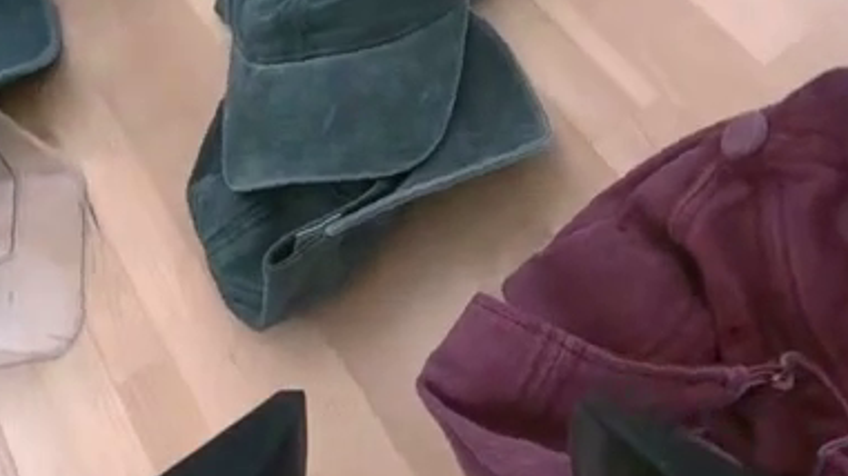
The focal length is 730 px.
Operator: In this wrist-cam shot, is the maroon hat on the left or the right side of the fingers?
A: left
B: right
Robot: B
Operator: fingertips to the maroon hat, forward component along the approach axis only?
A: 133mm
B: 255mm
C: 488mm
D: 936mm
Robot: A
